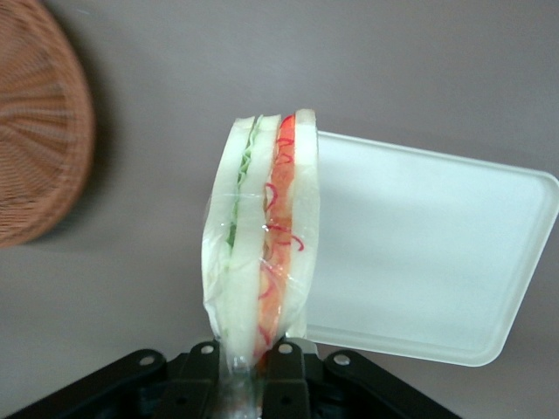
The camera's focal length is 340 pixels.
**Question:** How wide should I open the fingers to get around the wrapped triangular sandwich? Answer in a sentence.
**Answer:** The physical width of the wrapped triangular sandwich comes out to 1.8 inches.

